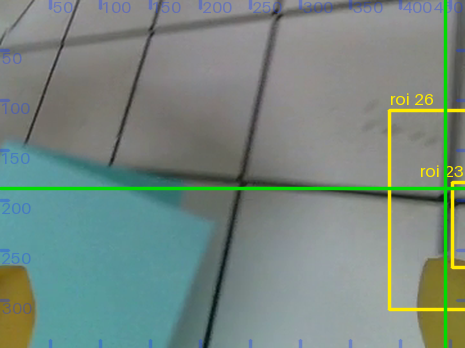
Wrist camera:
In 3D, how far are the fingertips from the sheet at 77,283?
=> 13.2 cm.
